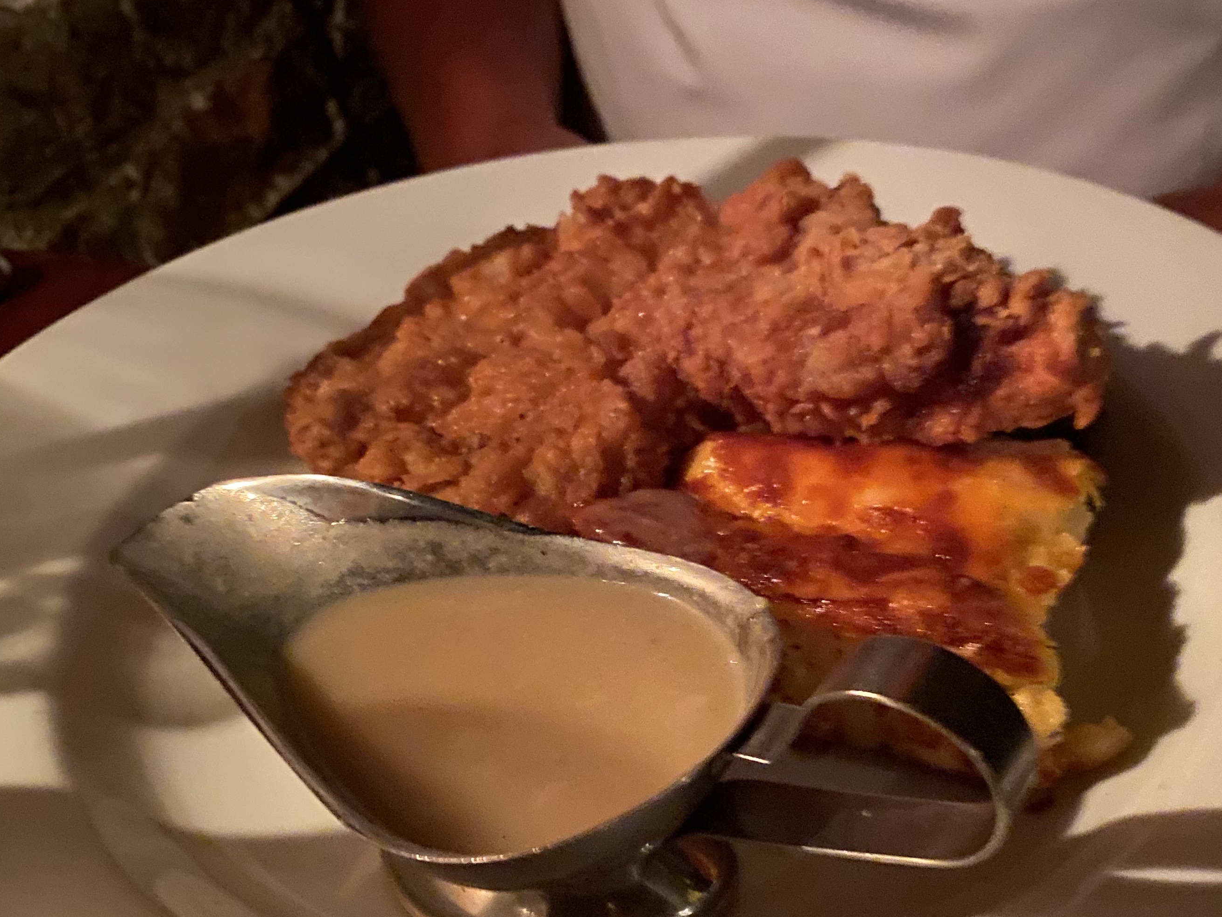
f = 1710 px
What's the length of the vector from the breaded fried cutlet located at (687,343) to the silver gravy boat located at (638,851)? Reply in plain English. I get 131 millimeters.
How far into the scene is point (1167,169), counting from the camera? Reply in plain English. Roughly 484 millimeters.
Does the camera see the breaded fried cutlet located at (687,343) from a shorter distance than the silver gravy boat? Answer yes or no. No
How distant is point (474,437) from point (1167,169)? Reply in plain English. Approximately 232 millimeters.
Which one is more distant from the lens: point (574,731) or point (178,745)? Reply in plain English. The farther one is point (178,745).
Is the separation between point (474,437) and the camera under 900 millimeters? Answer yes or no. Yes
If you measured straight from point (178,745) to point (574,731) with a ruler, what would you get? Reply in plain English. Close to 92 millimeters.
